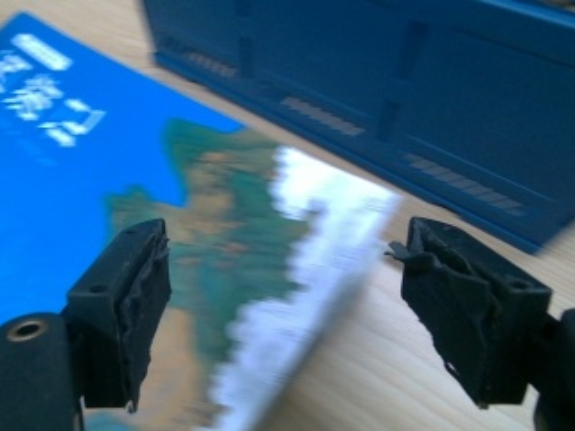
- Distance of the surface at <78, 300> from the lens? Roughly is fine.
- 6 cm
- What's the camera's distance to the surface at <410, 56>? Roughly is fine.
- 15 cm
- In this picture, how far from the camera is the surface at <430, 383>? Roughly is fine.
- 16 cm
